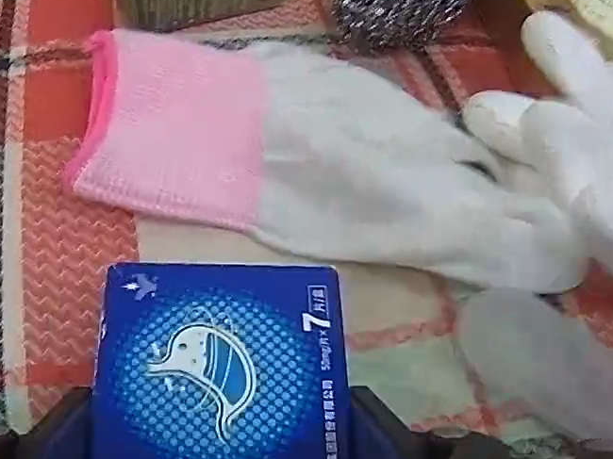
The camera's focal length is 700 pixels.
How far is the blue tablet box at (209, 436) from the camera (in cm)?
13.6
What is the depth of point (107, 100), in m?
0.204
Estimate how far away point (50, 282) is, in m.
0.185
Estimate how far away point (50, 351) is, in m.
0.172
